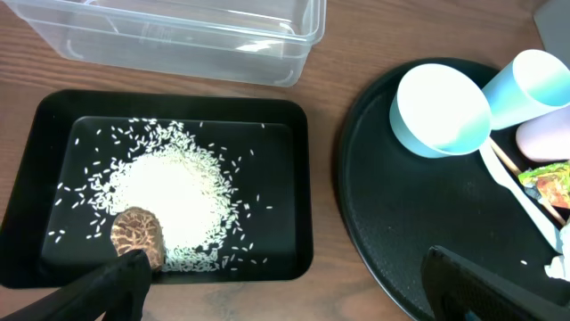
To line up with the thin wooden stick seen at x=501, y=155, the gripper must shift right.
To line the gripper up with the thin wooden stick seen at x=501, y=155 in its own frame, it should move 280 mm right and 86 mm down.
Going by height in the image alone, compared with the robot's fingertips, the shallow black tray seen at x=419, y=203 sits higher.
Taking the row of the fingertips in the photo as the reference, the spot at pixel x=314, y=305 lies below it.
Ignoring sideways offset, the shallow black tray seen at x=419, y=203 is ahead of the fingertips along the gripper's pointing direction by 214 mm.
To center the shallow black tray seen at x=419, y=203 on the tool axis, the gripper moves 156 mm right and 123 mm down.
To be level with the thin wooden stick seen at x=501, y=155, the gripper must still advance 269 mm.
